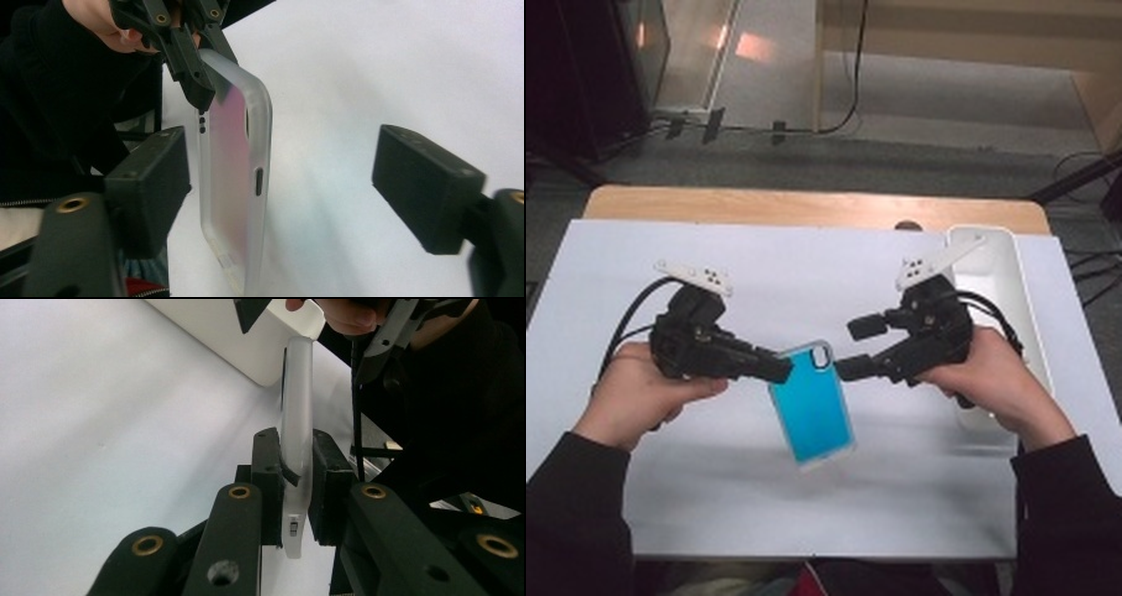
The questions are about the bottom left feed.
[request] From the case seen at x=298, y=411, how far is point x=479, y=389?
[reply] 0.287 m
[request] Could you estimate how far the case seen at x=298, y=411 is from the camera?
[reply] 0.099 m
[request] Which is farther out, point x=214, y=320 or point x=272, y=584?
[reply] point x=214, y=320
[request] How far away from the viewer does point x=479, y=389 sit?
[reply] 0.281 m
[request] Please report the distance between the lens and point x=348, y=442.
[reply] 0.402 m
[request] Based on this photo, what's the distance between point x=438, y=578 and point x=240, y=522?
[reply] 0.040 m
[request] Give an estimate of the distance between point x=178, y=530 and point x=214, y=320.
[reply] 0.232 m
